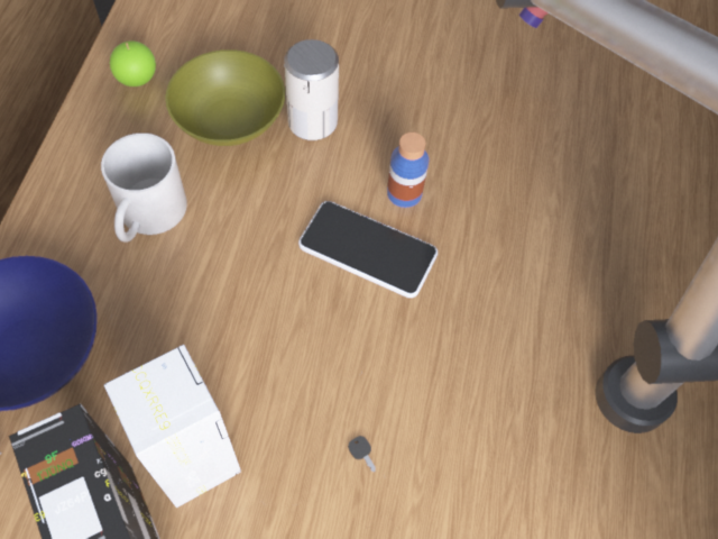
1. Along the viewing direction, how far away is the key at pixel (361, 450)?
83.6 centimetres from the camera.
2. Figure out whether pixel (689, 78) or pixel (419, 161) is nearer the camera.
Pixel (689, 78).
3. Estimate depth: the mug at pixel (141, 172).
About 97.5 centimetres.
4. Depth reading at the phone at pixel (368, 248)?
Maybe 95.0 centimetres.
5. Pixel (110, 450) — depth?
Depth: 70.5 centimetres.
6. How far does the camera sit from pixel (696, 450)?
Around 85.6 centimetres.
